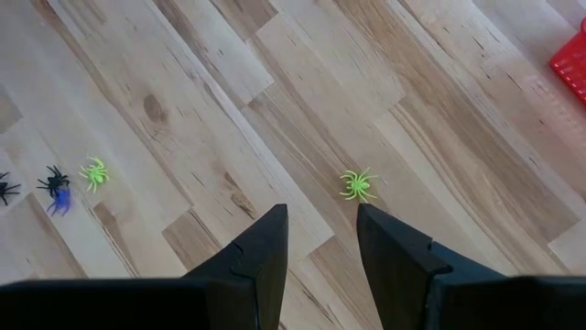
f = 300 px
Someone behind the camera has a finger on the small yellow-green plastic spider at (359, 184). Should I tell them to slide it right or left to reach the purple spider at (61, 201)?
left

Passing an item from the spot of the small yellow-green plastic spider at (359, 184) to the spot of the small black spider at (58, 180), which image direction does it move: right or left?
left

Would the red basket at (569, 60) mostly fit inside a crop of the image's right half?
yes

